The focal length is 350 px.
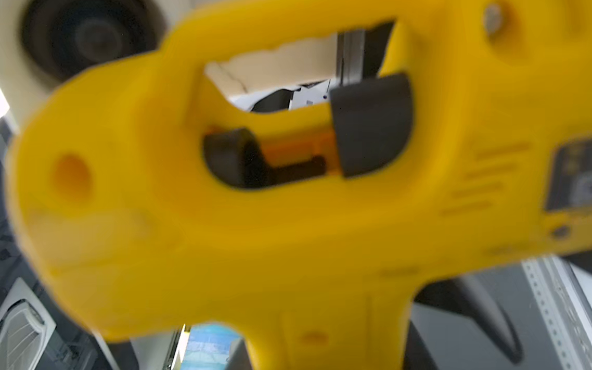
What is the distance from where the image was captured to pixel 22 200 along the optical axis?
0.048 m

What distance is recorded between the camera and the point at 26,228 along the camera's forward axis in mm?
50

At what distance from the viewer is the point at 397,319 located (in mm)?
58

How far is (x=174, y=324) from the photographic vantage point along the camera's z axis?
0.191ft
